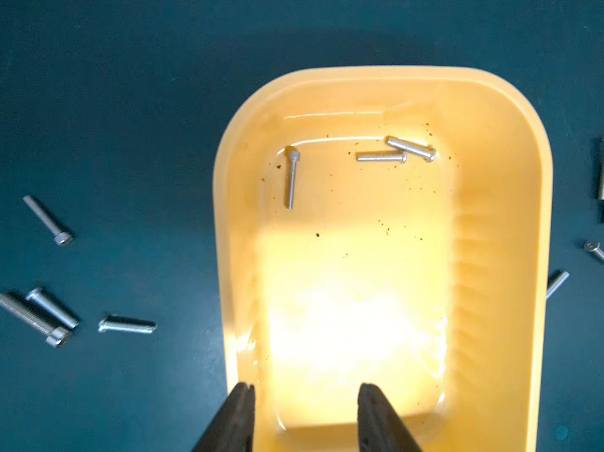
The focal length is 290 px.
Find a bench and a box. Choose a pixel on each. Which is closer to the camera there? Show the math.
Bench: pixel (80, 104), depth ≈ 17.8 cm
Box: pixel (380, 76), depth ≈ 12.8 cm
Comparison: 12.8 < 17.8
Closer to the camera: box
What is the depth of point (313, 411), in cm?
21.1
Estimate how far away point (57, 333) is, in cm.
18.7
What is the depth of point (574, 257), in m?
0.211
